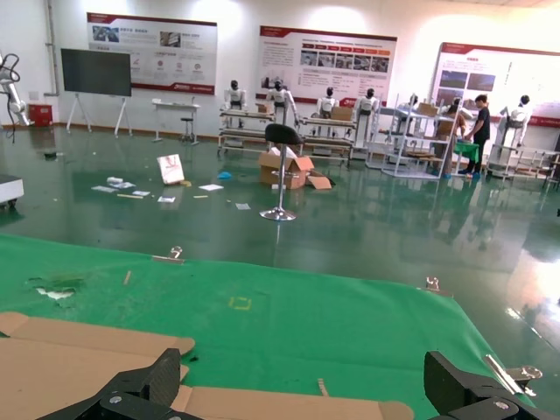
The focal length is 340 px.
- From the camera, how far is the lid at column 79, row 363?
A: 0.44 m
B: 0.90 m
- A
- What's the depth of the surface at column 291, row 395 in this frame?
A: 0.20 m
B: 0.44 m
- B
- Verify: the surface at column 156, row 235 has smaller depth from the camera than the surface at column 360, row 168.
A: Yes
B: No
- A
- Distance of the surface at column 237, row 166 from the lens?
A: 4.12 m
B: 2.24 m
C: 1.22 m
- A
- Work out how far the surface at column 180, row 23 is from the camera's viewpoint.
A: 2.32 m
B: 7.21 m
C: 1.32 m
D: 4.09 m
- D
